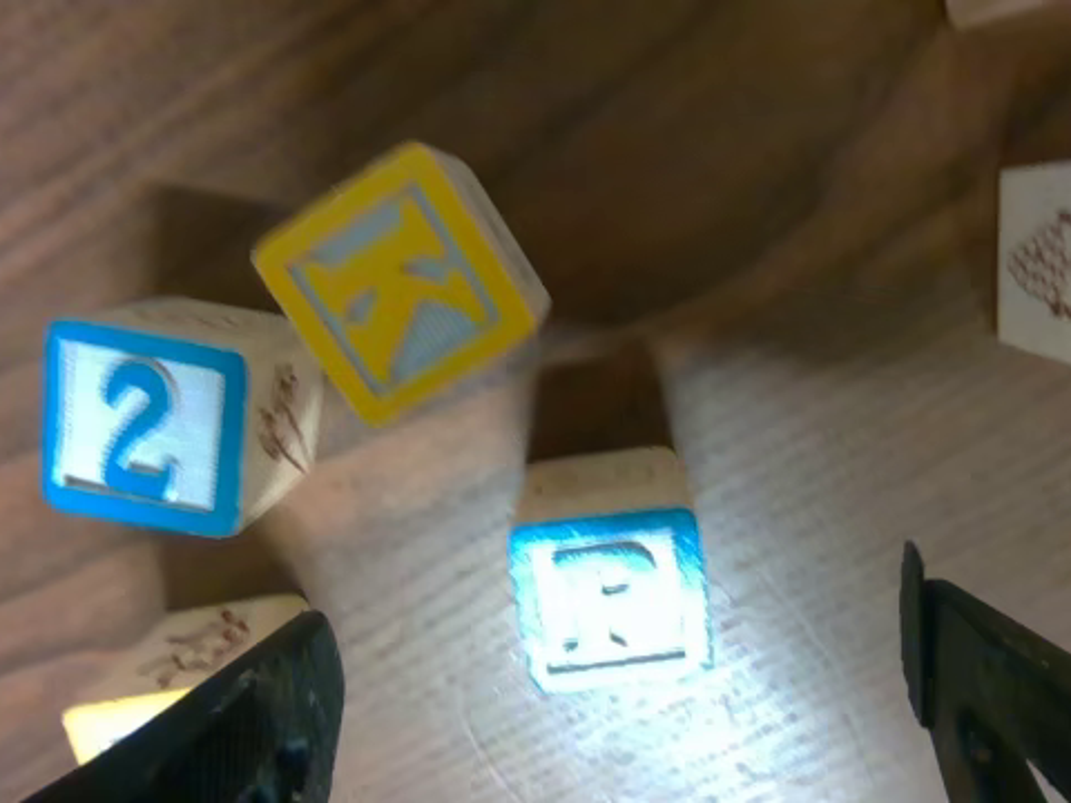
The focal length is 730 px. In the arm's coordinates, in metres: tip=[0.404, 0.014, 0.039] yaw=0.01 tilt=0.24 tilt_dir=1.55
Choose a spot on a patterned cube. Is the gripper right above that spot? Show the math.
Patterned cube: at (605, 549)
Spot straight below the gripper: (605, 599)
Error right in the picture ≈ 0.000 m
Error up in the picture ≈ 0.008 m
Picture right, in the arm's axes = (cos(yaw), sin(yaw)) = (cos(0.01), sin(0.01)) = (1.000, 0.010)
Picture up, in the arm's axes = (-sin(yaw), cos(yaw)) = (-0.010, 1.000)
Move = error right · picture right + error up · picture up = 0.000 · (1.000, 0.010) + 0.008 · (-0.010, 1.000) = (0.000, 0.008) m
Goal = tip + move = (0.404, 0.014) + (0.000, 0.008) = (0.404, 0.022) m
Length of the move = √(0.000² + 0.008²) = 0.008 m
Lined up (within 0.02 m)? 0.008 < 0.02, so yes
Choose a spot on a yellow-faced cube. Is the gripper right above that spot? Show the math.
Yellow-faced cube: at (199, 636)
Spot straight below the gripper: (605, 599)
Error right in the picture ≈ -0.076 m
Error up in the picture ≈ -0.017 m
Picture right, in the arm's axes = (cos(yaw), sin(yaw)) = (cos(0.01), sin(0.01)) = (1.000, 0.010)
Picture up, in the arm's axes = (-sin(yaw), cos(yaw)) = (-0.010, 1.000)
Move = error right · picture right + error up · picture up = -0.076 · (1.000, 0.010) + (-0.017) · (-0.010, 1.000) = (-0.076, -0.018) m
Goal = tip + move = (0.404, 0.014) + (-0.076, -0.018) = (0.328, -0.004) m
Length of the move = √((-0.076)² + (-0.018)²) = 0.078 m
Lined up (within 0.02 m)? 0.078 ≥ 0.02, so no
